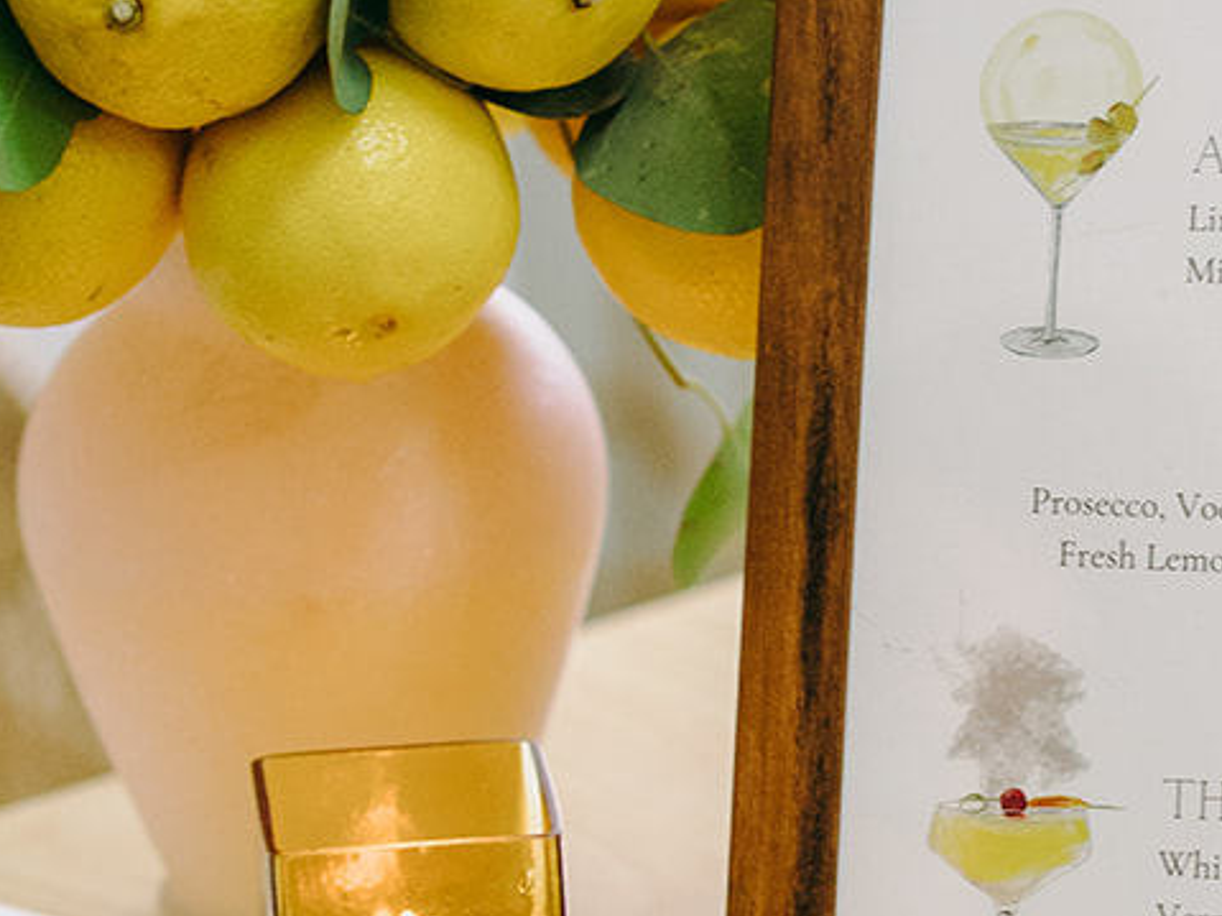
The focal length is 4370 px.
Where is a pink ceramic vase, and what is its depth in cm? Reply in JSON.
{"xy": [304, 554], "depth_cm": 85.0}
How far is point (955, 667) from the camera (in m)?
0.770
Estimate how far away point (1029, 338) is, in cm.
77.1
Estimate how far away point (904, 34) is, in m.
0.774
